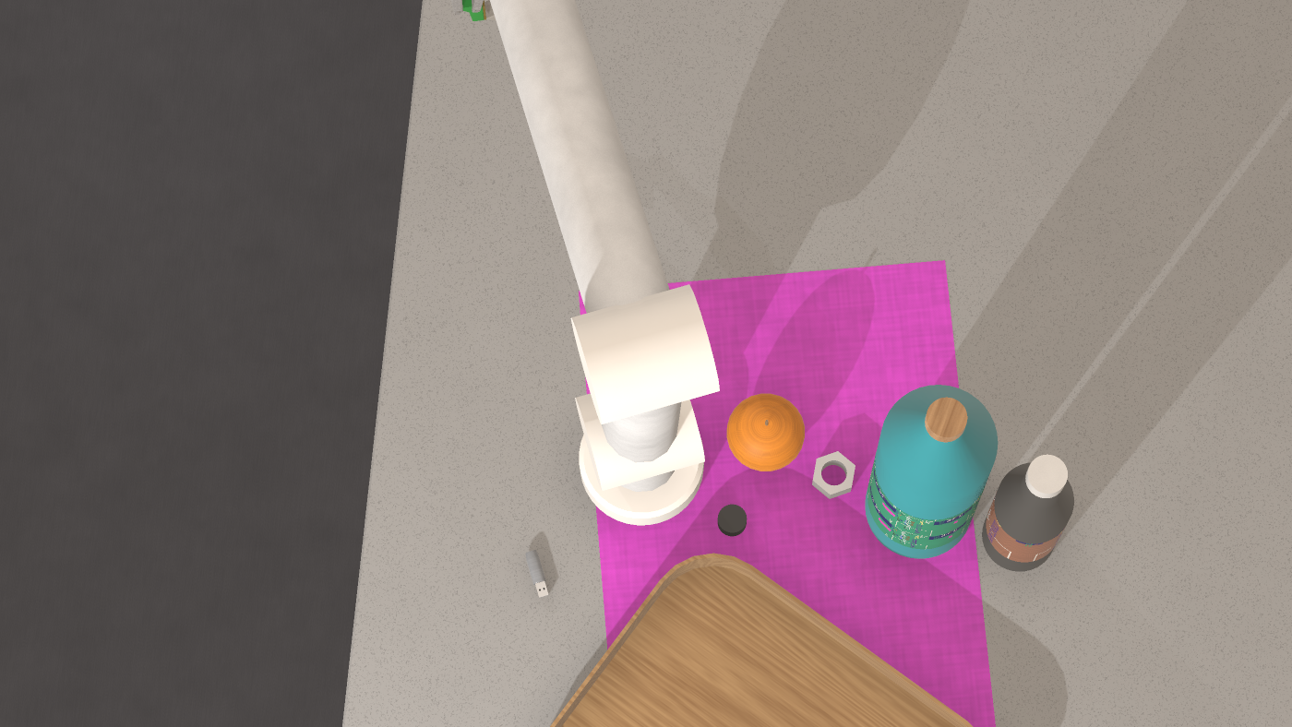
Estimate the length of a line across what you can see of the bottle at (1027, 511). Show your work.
True size ≈ 5.7 cm
Endpoints: (996, 495), (1063, 529)
Apparent size = √((1063 − 996)² + (529 − 495)²) = 75 px
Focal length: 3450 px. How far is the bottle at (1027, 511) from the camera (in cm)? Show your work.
Depth = focal length × true size / apparent size = 3450 × 5.7 / 75 = 262.2 cm
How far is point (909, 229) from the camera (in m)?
2.868
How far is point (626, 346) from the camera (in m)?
2.319
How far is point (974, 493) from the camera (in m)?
2.602
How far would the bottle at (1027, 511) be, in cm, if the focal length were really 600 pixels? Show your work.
Depth = focal length × true size / apparent size = 600 × 5.7 / 75 = 45.6 cm
